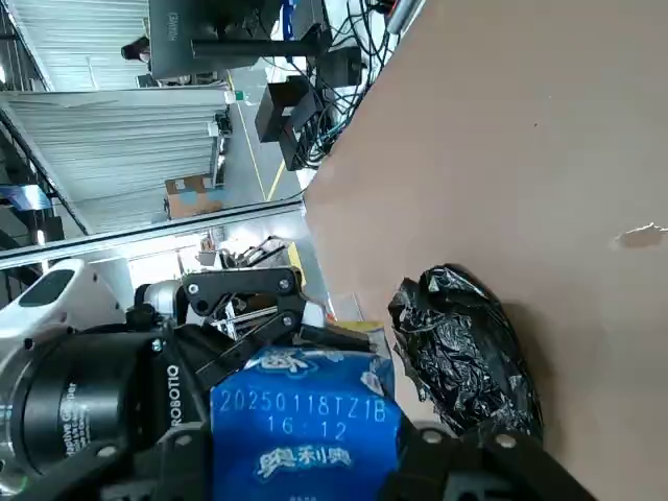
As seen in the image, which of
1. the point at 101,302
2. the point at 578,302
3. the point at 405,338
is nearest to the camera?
the point at 101,302

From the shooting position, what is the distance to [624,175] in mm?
456

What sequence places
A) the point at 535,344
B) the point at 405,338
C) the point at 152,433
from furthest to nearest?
the point at 405,338 > the point at 535,344 > the point at 152,433

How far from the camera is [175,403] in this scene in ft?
0.623

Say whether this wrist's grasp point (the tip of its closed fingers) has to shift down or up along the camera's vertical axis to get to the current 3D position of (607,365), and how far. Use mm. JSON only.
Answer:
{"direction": "down", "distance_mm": 93}

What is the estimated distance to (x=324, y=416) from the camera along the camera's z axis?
118 millimetres

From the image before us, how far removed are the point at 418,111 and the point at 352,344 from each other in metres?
0.679

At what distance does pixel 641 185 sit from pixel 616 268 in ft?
0.339

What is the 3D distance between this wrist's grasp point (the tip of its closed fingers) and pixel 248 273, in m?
0.074

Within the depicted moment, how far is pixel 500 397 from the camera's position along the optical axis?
69.5 cm

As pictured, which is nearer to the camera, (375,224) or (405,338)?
(405,338)

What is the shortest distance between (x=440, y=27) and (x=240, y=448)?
28.64 inches

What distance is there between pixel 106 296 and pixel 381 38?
789mm

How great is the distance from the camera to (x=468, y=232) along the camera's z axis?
27.95 inches

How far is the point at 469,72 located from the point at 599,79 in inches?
8.42

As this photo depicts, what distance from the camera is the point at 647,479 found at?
0.504 meters

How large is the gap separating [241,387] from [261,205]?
133.5 centimetres

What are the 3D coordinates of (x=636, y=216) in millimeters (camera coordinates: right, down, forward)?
(340, -40, 453)

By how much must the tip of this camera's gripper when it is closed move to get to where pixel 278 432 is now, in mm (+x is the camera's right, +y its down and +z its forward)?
(-8, -2, -37)

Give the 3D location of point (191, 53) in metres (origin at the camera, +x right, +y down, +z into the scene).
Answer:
(-0.369, -0.509, 1.028)

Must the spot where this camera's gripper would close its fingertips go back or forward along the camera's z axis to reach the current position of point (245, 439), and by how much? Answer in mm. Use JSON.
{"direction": "back", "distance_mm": 38}

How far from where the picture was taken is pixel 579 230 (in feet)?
1.700

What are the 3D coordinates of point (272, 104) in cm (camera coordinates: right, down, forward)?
(-18.4, -43.3, 118.3)

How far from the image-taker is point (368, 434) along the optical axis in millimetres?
117

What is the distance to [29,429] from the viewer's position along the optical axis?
16.5 cm

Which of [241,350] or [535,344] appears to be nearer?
[241,350]

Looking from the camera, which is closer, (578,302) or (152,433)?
(152,433)
